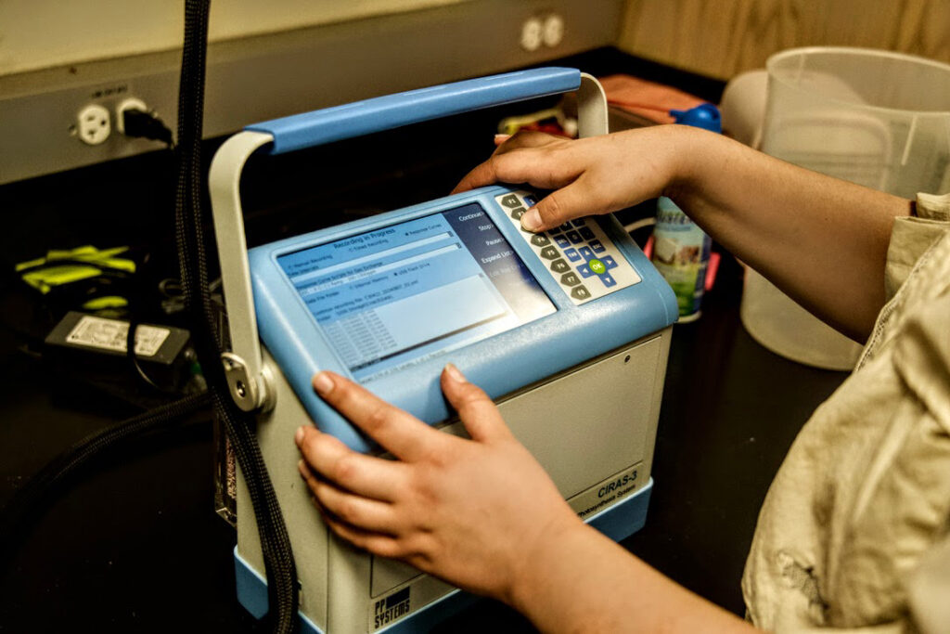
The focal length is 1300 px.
camera to the spray bottle at [684, 233] distance pls
111.8 cm

how far away is the blue carrying handle at [412, 108] from the camera in this shot
78.6 cm

Would the spray bottle at [684, 233] make it through a 2.4 cm-wide passage?
No

Please report the distance between the lens and the power cord plug at [142, 122].
107.6 cm

